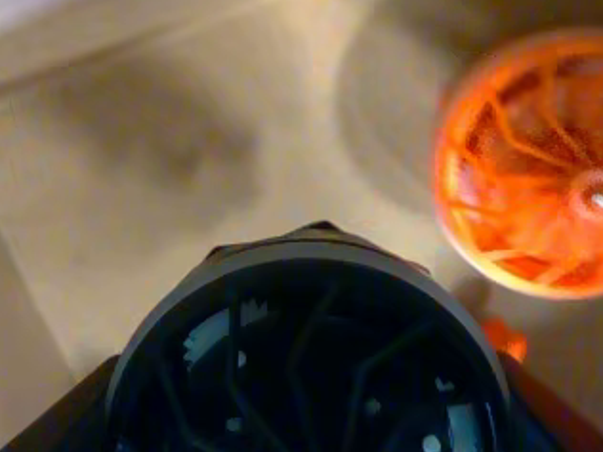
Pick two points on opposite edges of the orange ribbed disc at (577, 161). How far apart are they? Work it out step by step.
Real size ≈ 5.0 cm
Edges: (577, 31), (577, 296)
Apparent size = 296 - 31 = 265 px
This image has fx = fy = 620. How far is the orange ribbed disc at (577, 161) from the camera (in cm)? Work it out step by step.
Distance = focal length · real size / apparent size = 620 · 5.0 / 265 = 11.7 cm
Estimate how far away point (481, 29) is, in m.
0.133
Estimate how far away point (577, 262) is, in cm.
11.5
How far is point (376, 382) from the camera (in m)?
0.079
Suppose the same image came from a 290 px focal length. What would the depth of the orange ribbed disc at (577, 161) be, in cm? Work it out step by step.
Distance = focal length · real size / apparent size = 290 · 5.0 / 265 = 5.5 cm
